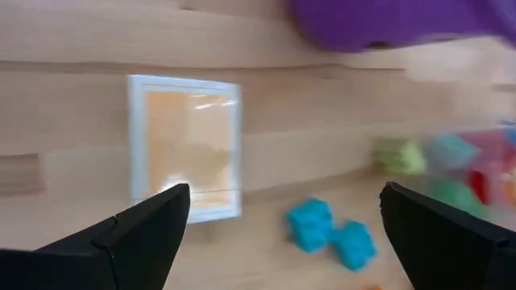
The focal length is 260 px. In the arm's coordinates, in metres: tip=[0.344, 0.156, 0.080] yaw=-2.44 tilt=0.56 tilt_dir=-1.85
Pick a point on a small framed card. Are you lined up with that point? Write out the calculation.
Small framed card: at (185, 145)
Where the gripper would land: (224, 171)
Offset right in the image ≈ -0.025 m
Offset up in the image ≈ 0.018 m
Image right, in the arm's axes = (cos(yaw), sin(yaw)) = (cos(-2.44), sin(-2.44)) = (-0.764, -0.645)
Image up, in the arm's axes = (-sin(yaw), cos(yaw)) = (0.645, -0.764)
Move = offset right * image right + offset up * image up = -0.025 * (-0.764, -0.645) + 0.018 * (0.645, -0.764) = (0.031, 0.002) m
Target = tip + move = (0.344, 0.156) + (0.031, 0.002) = (0.375, 0.158) m
Length of the move = sqrt(0.031^2 + 0.002^2) = 0.031 m
Lined up (within 0.02 m)? 0.031 >= 0.02, so no
